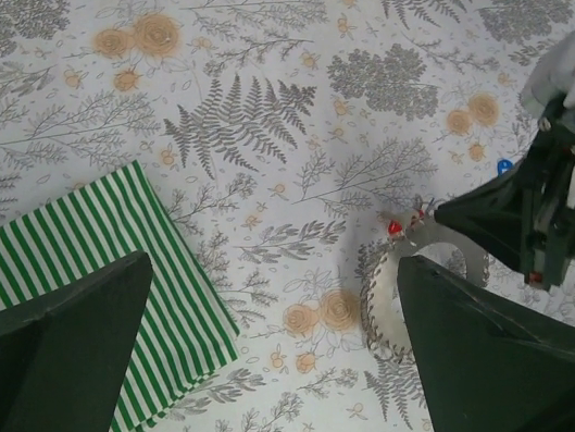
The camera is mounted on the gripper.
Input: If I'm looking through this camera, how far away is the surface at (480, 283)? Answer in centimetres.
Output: About 43.6 cm
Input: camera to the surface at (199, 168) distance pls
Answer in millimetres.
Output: About 388 mm
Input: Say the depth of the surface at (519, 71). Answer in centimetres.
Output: About 51.1 cm
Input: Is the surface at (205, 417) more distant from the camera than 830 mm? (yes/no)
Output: No
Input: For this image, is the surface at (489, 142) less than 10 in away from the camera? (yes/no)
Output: No
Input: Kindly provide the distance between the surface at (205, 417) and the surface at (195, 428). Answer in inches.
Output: About 0.5 in
